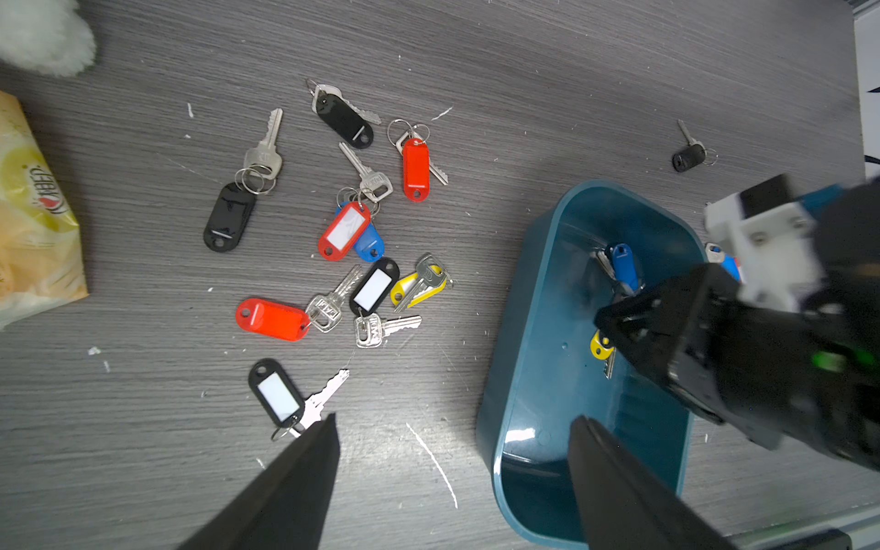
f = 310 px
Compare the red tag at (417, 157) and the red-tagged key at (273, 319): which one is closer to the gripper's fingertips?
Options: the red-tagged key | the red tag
the red-tagged key
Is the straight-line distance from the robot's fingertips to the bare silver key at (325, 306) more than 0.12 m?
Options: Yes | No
Yes
